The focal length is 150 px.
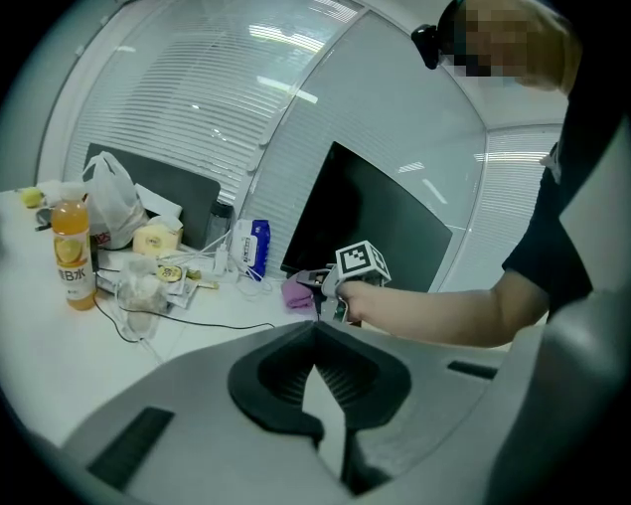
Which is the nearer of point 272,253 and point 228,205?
point 228,205

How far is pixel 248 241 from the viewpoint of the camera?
1.456 ft

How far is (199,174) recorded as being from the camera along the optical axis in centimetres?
38.8

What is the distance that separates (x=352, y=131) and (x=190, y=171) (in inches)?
23.28

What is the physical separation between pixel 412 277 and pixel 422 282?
7.8 centimetres

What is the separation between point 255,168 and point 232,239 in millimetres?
243

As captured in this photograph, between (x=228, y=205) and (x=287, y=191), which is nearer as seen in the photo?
(x=228, y=205)

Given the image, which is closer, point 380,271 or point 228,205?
point 380,271

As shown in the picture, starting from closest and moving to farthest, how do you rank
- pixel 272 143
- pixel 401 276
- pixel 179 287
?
1. pixel 179 287
2. pixel 272 143
3. pixel 401 276

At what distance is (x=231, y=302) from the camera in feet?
1.076

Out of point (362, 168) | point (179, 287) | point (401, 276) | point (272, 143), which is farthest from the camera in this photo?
point (401, 276)

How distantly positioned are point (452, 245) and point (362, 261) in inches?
37.99

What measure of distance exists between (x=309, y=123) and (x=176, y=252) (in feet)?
1.934

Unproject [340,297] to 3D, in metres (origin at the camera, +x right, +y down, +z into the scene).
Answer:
(0.045, 0.083, 0.266)

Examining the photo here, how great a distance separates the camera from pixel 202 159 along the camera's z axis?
0.376 m

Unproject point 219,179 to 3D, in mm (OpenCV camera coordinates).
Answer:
(-313, -238, 409)

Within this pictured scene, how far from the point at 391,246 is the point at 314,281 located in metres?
0.293

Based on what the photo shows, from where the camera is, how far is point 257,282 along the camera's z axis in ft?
1.524

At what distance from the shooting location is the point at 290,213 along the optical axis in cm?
50.7

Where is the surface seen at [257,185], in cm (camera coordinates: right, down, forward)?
(-18.9, -22.1, 45.1)

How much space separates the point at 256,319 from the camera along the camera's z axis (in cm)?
32.1

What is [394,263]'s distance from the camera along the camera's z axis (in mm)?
473

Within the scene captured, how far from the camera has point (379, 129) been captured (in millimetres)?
481
